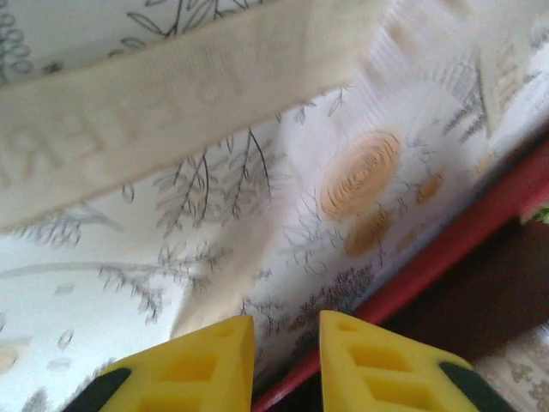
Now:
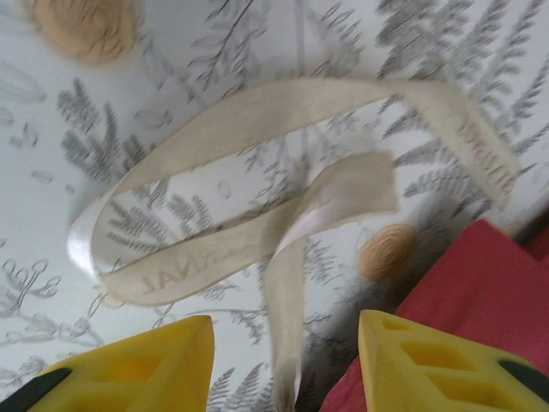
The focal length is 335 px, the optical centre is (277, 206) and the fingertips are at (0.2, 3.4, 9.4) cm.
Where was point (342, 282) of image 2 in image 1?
[294, 219]
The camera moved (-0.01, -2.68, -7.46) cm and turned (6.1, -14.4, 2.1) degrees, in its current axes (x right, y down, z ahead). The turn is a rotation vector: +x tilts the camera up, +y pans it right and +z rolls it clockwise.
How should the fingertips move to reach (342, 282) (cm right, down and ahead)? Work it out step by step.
Same point in image 1: (294, 219)
Lens distortion: small
Without the rotation = (294, 219) rotated by (-6.1, 14.4, -2.1) degrees = (383, 254)
Parallax in x = 383 - 342 = 41 px
Pixels from centre = 383 - 277 = 106 px
Depth = (focal length * move right - pixels from centre * move ahead) / parallax = (335 * (-0.01) - 106 * (-7.46)) / 41 = (-3.35 - (-790.76)) / 41 = 787.41 / 41 = 19.2 cm
Right of the camera = (x - centre x) * depth / focal length = (342 - 277) * 19.2 / 335 = 3.7 cm
Down from the camera = (y - centre y) * depth / focal length = (282 - 206) * 19.2 / 335 = 4.4 cm
From the fingertips = (right, down, depth) - fingertips = (3.7, 4.4, 19.2) - (0.2, 3.4, 9.4) = (3.5, 1.0, 9.8) cm
Would closing now pinch that exact spot? no
